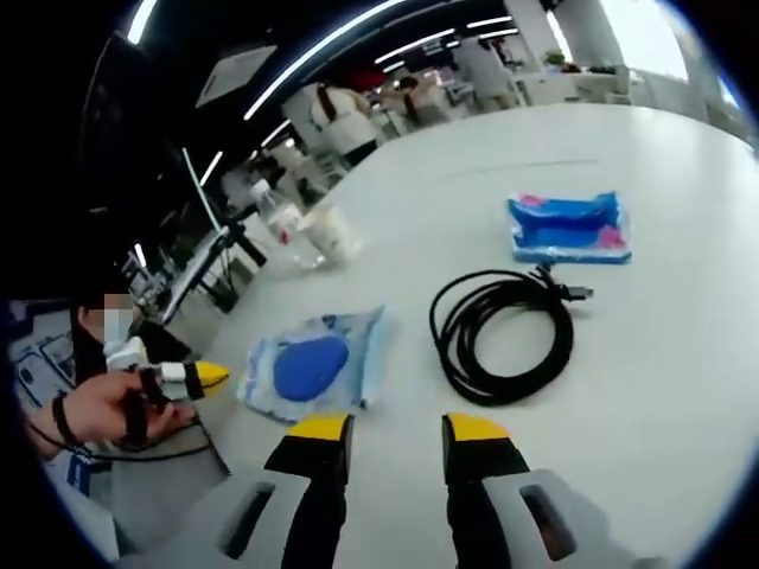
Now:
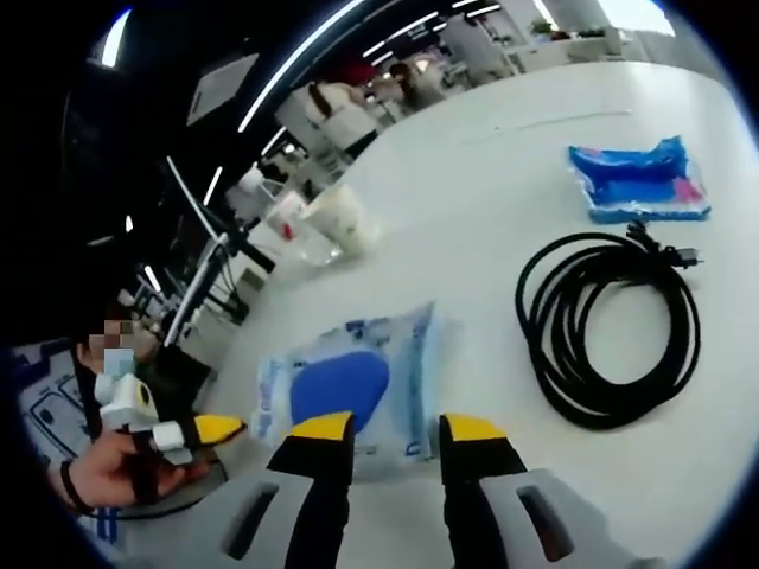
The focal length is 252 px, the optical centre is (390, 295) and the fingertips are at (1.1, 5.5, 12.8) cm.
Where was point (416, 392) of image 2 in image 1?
[363, 367]
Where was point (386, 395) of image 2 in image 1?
[343, 369]
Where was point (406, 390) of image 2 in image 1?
[357, 366]
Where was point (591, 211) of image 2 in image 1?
[513, 252]
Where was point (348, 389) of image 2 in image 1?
[317, 364]
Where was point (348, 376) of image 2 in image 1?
[318, 354]
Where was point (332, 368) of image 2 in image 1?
[308, 348]
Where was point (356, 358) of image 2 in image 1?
[326, 341]
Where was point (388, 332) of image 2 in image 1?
[351, 324]
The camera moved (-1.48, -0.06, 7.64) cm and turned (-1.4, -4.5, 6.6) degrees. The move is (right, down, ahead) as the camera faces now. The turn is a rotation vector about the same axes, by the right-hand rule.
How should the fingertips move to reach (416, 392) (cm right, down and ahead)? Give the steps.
Same point in image 1: (363, 367)
Lens distortion: too large to triangulate
Depth ≈ 13.5 cm
Right of the camera ≈ 1.5 cm
Down from the camera ≈ 5.5 cm
Offset = (right, down, depth) - fingertips = (1.5, 5.5, 13.5) - (1.1, 5.5, 12.8) = (0.4, 0.0, 0.7) cm
Would the fingertips close on that exact spot? maybe
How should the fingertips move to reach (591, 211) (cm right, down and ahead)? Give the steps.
Same point in image 1: (513, 252)
Lens distortion: too large to triangulate
Depth ≈ 13.3 cm
Right of the camera ≈ 14.7 cm
Down from the camera ≈ -6.2 cm
Offset = (right, down, depth) - fingertips = (14.7, -6.2, 13.3) - (1.1, 5.5, 12.8) = (13.6, -11.7, 0.5) cm
Would the fingertips close on that exact spot? no
